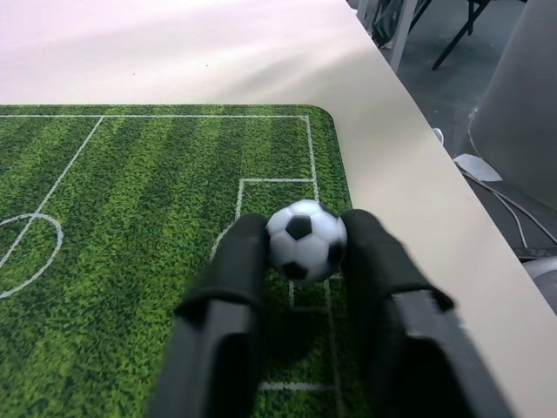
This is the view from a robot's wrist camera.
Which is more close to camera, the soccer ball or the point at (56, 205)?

I'd say the soccer ball.

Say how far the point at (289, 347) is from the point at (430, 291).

4.5 centimeters

